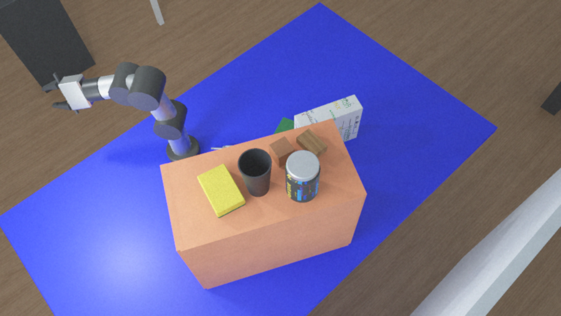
### Which is at less depth: the spot at pixel (558, 167) or the sponge at (221, 190)?
The sponge at (221, 190).

### Tell me the distance between the spot at pixel (313, 312) and the block at (311, 143). No need to be exact. Spell it out.
One hundred thirty centimetres.

### From where the camera stands, is the cube at (280, 151) or the spot at pixel (313, 312) closer?
The cube at (280, 151).

### What's the range from the camera to the jar at (302, 176)? No need to be exact. Spell it out.
Eighty-nine centimetres.

### Now find how far the spot at pixel (270, 190) is from the sponge at (221, 190). No need to be exact. Spell it out.
Eleven centimetres.

